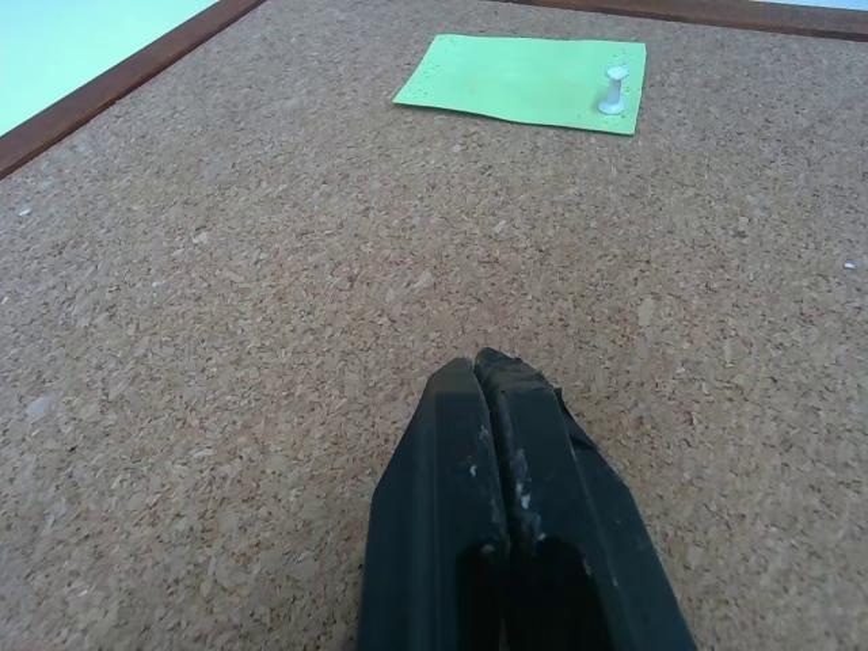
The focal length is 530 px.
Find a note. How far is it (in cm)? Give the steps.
Location: (522, 83)
Endpoints: (418, 64), (642, 90)
Apparent size = √((642 − 418)² + (90 − 64)²) = 226 px
Physical size ≈ 7.6 cm
Distance = focal length × physical size ÷ apparent size = 530 × 7.6 ÷ 226 = 17.8 cm
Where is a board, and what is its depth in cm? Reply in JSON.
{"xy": [270, 270], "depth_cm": 12.9}
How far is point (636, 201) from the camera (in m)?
0.135
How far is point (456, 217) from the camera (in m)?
0.136
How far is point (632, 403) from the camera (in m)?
0.101
